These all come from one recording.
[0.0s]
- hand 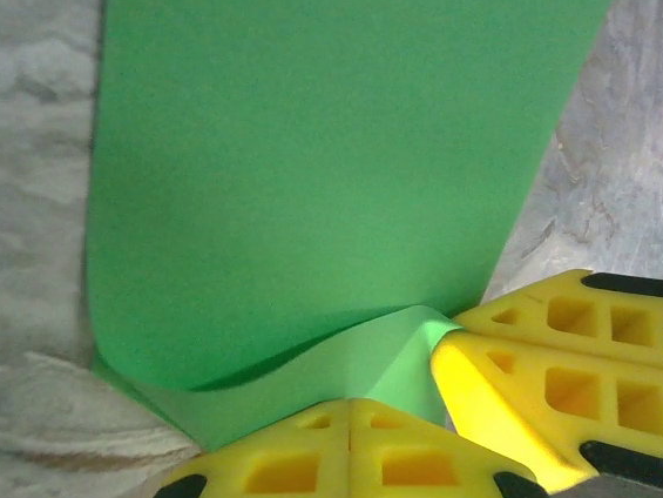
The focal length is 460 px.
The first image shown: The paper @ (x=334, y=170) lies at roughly 7 cm from the camera.
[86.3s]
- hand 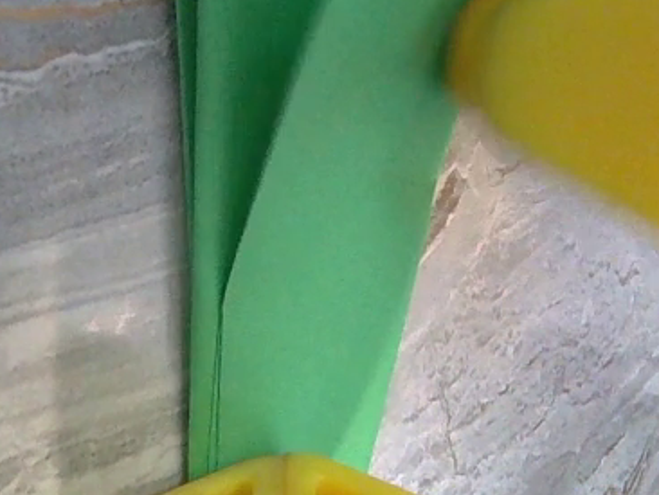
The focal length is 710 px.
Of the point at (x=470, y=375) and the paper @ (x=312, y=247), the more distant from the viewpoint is the point at (x=470, y=375).
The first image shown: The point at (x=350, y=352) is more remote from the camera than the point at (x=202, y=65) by 4 cm.
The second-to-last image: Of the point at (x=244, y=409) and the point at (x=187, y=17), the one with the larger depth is the point at (x=244, y=409).
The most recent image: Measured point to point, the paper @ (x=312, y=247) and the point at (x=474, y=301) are 5 cm apart.
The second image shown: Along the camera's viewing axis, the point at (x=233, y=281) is 8 cm out.
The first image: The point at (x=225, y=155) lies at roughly 6 cm from the camera.
